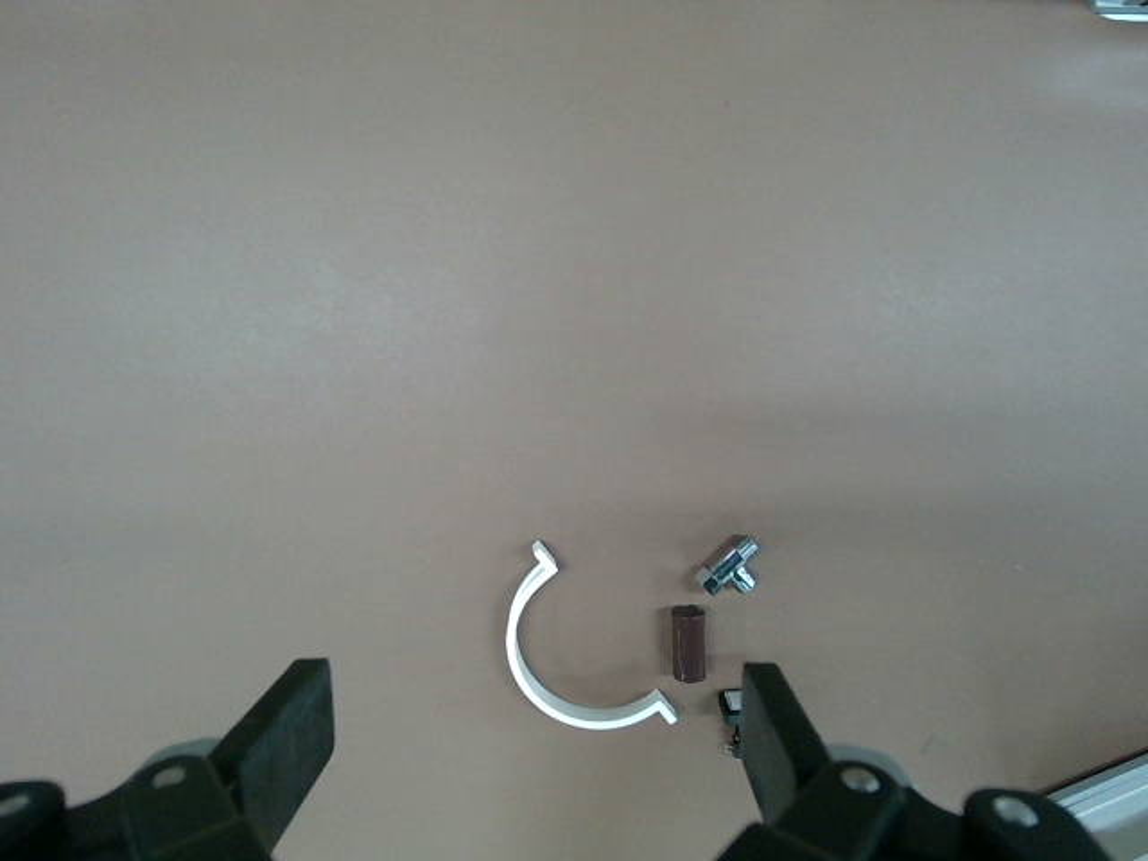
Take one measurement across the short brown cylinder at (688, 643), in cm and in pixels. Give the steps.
Actual size ≈ 6.6 cm
Edge pixels: (687, 605), (690, 682)
Apparent size = √((690 − 687)² + (682 − 605)²) = 77 px
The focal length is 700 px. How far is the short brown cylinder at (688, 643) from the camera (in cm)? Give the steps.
Distance = focal length × actual size ÷ apparent size = 700 × 6.6 ÷ 77 = 60.0 cm
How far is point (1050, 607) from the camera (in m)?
0.632
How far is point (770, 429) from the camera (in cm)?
60.5
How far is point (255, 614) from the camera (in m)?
0.611
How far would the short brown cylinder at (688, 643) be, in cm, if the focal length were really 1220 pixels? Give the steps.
Distance = focal length × actual size ÷ apparent size = 1220 × 6.6 ÷ 77 = 104.6 cm
